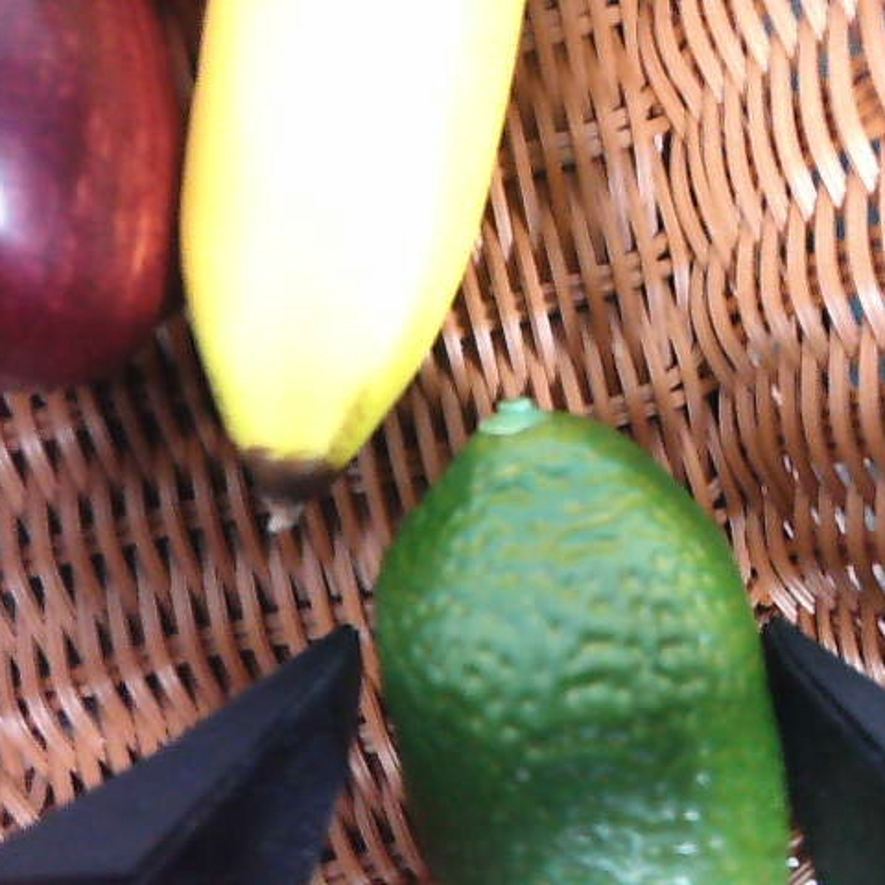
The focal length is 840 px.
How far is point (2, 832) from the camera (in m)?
0.144
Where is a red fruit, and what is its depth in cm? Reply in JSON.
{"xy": [52, 187], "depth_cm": 9.9}
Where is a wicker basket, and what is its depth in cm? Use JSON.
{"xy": [880, 277], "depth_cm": 12.0}
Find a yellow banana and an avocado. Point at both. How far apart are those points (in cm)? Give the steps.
Yellow banana: pixel (327, 205), depth ≈ 10.5 cm
Avocado: pixel (579, 683), depth ≈ 10.2 cm
Offset across the image ≈ 6.7 cm
Depth offset = 10.5 − 10.2 = 0.3 cm
Distance = √(offset across the image² + depth offset²) = √(6.7² + 0.3²) = 6.7 cm
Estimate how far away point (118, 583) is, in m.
0.150
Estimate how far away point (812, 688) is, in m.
0.100
